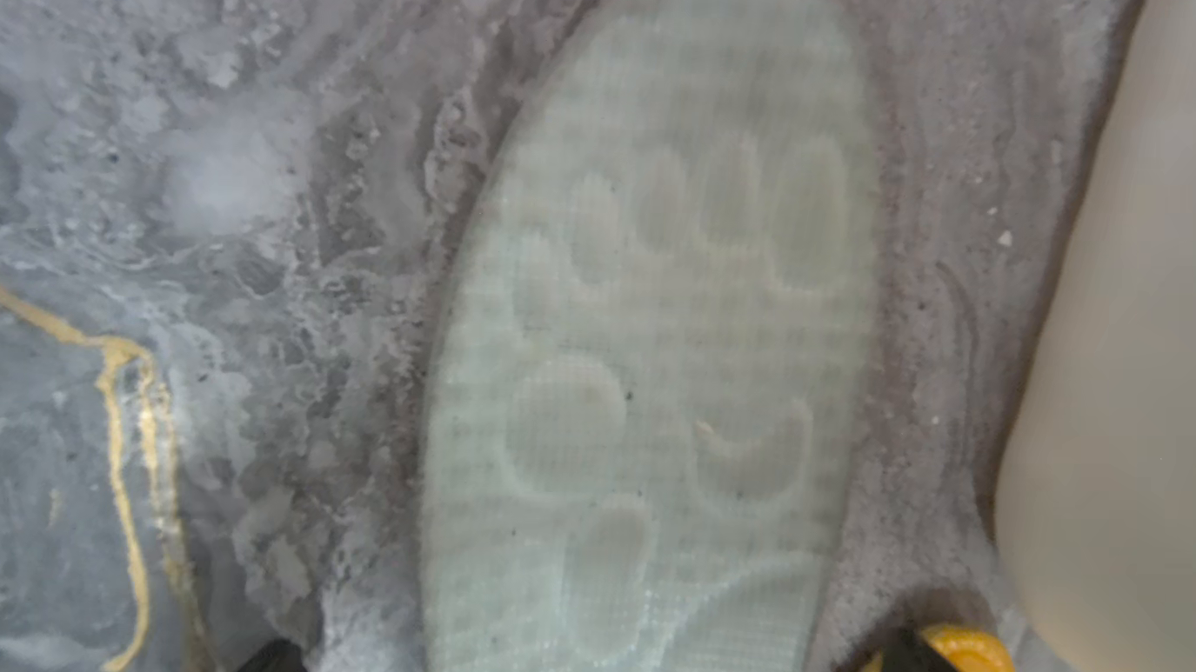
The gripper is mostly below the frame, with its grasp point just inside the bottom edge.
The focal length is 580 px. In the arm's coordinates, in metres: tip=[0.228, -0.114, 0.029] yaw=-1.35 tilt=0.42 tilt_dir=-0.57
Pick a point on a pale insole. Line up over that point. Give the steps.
Pale insole: pixel (641, 382)
Where the gripper would land: (564, 592)
Offset right in the picture ≈ 0.016 m
Offset up in the picture ≈ 0.037 m
Picture right, in the arm's axes = (cos(yaw), sin(yaw)) = (cos(-1.35), sin(-1.35)) = (0.219, -0.976)
Picture up, in the arm's axes = (-sin(yaw), cos(yaw)) = (0.976, 0.219)
Move = offset right * picture right + offset up * picture up = 0.016 * (0.219, -0.976) + 0.037 * (0.976, 0.219) = (0.040, -0.008) m
New position = tip + move = (0.228, -0.114) + (0.040, -0.008) = (0.268, -0.122) m
Distance to move = sqrt(0.040^2 + (-0.008)^2) = 0.041 m
Already lined up (within 0.02 m)? 0.041 >= 0.02, so no
